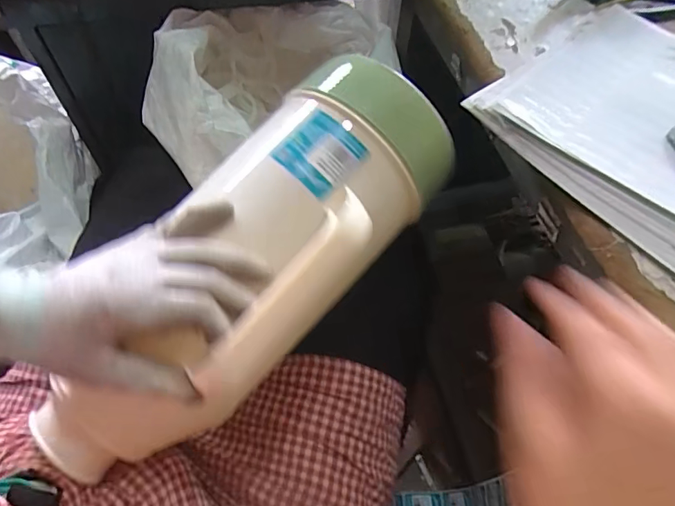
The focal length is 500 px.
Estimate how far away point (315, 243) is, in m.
0.346
